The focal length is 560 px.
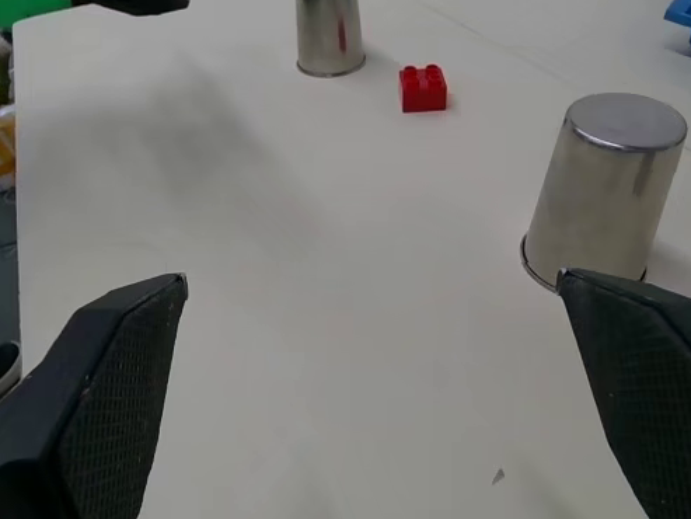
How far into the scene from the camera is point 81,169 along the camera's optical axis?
14.78 inches

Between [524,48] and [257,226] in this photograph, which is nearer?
[257,226]

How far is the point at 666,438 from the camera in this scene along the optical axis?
0.07 m

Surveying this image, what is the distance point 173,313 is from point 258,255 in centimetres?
20.7

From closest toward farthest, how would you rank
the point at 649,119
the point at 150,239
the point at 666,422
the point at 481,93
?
the point at 666,422 < the point at 649,119 < the point at 150,239 < the point at 481,93

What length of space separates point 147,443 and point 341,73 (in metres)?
0.42

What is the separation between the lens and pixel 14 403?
0.200 ft

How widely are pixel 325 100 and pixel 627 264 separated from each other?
253 mm

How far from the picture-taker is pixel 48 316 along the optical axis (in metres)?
0.28

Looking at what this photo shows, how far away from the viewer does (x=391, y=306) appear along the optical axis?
274 mm

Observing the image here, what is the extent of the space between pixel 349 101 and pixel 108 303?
14.35 inches

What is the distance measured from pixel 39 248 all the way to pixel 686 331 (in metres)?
0.34

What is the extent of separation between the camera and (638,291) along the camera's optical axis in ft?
0.28

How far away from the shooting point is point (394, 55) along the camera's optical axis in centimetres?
47.1

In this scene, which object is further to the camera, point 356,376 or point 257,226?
point 257,226

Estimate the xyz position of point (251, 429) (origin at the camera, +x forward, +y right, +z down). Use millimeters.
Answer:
(228, -39, 70)

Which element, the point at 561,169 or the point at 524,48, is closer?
the point at 561,169

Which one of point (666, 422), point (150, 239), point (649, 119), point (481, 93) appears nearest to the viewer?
point (666, 422)

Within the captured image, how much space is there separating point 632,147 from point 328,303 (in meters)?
0.15

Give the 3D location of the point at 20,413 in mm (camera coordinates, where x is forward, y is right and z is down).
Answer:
(60, -36, 17)

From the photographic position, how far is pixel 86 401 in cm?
6.3

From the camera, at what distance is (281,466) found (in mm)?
216

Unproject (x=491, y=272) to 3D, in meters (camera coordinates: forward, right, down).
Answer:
(0.287, 0.074, 0.006)
